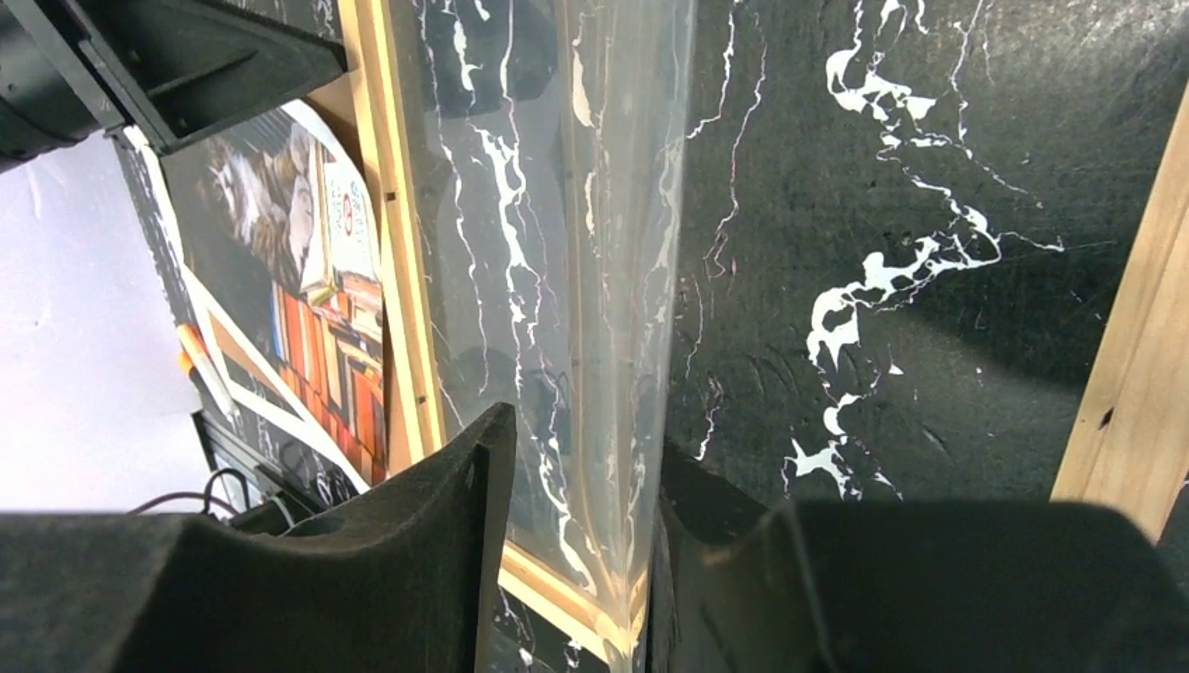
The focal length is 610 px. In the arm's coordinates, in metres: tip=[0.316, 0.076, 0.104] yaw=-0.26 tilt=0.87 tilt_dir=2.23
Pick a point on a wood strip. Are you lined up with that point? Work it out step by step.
Wood strip: pixel (1125, 463)
Spot straight below the gripper: (749, 319)
Offset right in the picture ≈ 0.106 m
Offset up in the picture ≈ -0.012 m
Picture right, in the arm's axes = (cos(yaw), sin(yaw)) = (cos(-0.26), sin(-0.26)) = (0.966, -0.257)
Picture up, in the arm's axes = (-sin(yaw), cos(yaw)) = (0.257, 0.966)
Move = offset right · picture right + offset up · picture up = 0.106 · (0.966, -0.257) + (-0.012) · (0.257, 0.966) = (0.099, -0.039) m
Target = tip + move = (0.316, 0.076) + (0.099, -0.039) = (0.415, 0.037) m
Distance to move = √(0.099² + (-0.039)²) = 0.106 m
Lined up (within 0.02 m)? 0.106 ≥ 0.02, so no
